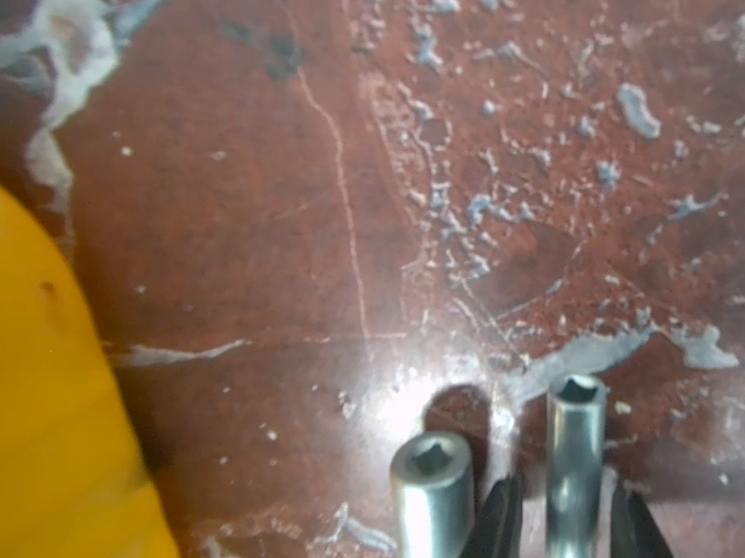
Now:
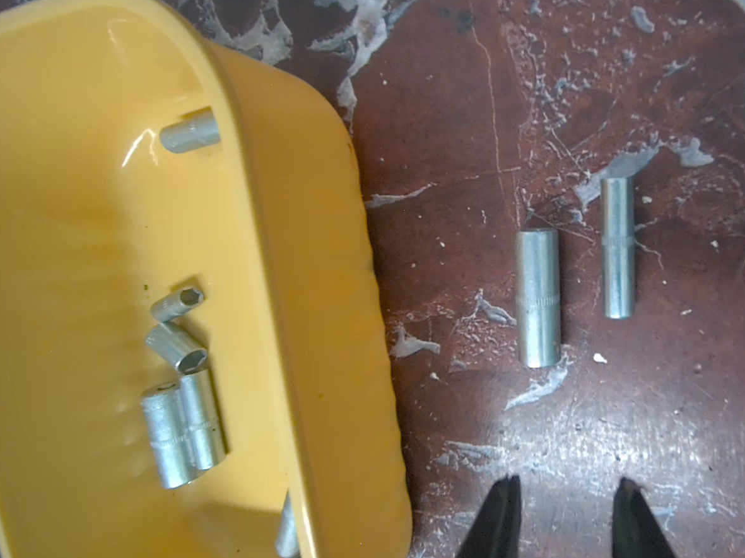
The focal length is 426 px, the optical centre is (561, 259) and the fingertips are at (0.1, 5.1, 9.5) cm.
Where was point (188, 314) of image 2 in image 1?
out of view
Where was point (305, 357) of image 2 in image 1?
out of view
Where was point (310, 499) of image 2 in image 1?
out of view
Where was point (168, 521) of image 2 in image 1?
out of view
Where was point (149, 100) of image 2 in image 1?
out of view
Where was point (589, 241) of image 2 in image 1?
[524, 455]
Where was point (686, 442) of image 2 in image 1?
out of view
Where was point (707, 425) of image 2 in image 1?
out of view
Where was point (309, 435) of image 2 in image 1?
out of view
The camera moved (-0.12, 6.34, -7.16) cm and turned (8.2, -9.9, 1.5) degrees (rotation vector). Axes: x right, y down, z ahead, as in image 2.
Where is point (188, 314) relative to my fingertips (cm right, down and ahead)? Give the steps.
Same point in image 1: out of view, so can't triangulate
Depth ≈ 21.7 cm
Right of the camera = (x - centre x) × depth / focal length = (188 - 561) × 21.7 / 426 = -19.0 cm
Down from the camera = (y - centre y) × depth / focal length = (314 - 259) × 21.7 / 426 = 2.8 cm
Offset = (right, down, depth) - fingertips = (-19.0, 2.8, 21.7) - (0.1, 5.1, 9.5) = (-19.1, -2.3, 12.2) cm
Between the fingers? no
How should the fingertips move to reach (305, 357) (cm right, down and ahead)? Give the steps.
Same point in image 1: out of view, so can't triangulate
Depth ≈ 13.4 cm
Right of the camera ≈ -8.1 cm
Down from the camera ≈ 2.9 cm
Offset = (right, down, depth) - fingertips = (-8.1, 2.9, 13.4) - (0.1, 5.1, 9.5) = (-8.2, -2.2, 3.9) cm
Between the fingers? no
